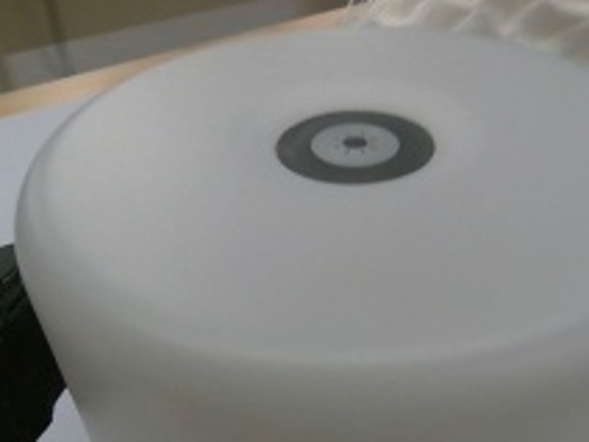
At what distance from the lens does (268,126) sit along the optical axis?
0.066 metres

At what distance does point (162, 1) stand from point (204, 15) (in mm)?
126

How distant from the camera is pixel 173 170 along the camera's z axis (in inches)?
2.34

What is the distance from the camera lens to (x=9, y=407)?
0.073m

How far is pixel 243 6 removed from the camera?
67.91 inches

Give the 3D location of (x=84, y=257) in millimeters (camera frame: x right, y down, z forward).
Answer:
(-18, 3, 51)

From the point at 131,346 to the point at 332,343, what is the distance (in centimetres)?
1.6

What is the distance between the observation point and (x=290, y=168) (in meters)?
0.059

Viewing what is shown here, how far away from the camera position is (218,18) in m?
1.706

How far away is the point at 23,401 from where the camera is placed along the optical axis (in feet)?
0.248

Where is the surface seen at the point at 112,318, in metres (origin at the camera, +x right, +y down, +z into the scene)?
(-0.014, 0.008, 0.047)

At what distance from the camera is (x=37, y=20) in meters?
1.481

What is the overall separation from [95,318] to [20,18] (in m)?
1.631
